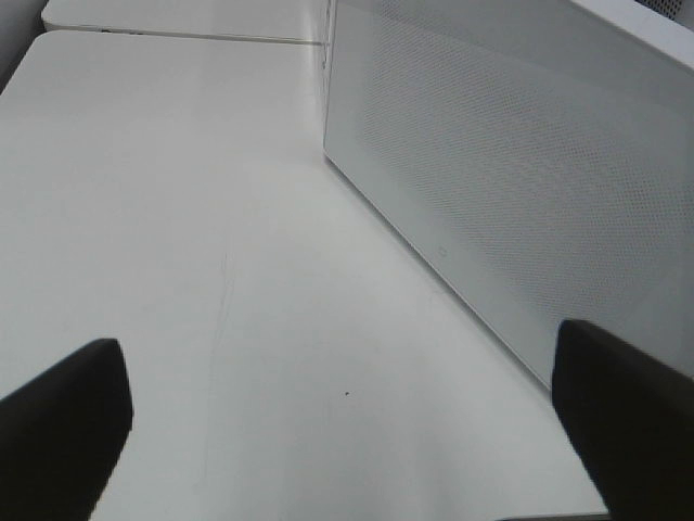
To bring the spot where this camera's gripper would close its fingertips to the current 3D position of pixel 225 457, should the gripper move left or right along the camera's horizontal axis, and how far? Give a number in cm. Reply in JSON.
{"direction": "left", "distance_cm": 7.1}

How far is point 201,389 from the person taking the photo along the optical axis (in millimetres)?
345

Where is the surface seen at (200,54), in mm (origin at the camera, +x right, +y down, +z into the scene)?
(-165, -207, 612)

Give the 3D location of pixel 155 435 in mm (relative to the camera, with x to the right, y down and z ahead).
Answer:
(-114, 119, 324)

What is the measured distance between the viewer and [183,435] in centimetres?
32.4

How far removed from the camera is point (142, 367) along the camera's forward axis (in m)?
0.353

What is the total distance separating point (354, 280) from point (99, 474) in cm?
30.6

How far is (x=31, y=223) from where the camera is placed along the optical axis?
0.430 meters

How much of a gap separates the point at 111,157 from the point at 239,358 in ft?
0.796

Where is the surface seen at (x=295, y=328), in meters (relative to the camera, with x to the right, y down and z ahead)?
(-0.035, 0.065, 0.378)

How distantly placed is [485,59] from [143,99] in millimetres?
379

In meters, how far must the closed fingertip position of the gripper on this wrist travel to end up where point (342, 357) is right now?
0.249

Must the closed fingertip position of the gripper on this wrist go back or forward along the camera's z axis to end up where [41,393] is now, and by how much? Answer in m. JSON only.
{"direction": "back", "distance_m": 0.028}

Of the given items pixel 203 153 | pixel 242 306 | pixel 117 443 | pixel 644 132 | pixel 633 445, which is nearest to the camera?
pixel 633 445

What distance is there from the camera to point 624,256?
0.271 metres

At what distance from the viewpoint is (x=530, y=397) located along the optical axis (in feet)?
1.157

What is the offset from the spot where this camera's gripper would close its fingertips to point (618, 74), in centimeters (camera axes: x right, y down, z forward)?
(12.1, -10.3, 11.8)

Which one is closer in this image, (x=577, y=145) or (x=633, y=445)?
(x=633, y=445)

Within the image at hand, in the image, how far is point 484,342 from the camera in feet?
1.228

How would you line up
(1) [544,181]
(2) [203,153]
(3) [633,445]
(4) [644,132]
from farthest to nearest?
(2) [203,153] → (1) [544,181] → (4) [644,132] → (3) [633,445]

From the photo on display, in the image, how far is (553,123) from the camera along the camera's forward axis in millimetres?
278

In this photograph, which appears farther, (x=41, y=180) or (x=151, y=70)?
(x=151, y=70)

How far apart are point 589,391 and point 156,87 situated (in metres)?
0.553

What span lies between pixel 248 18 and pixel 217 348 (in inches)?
18.21

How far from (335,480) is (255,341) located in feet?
0.348

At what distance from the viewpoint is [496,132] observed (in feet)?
1.028

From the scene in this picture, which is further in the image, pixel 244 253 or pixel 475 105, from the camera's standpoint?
pixel 244 253
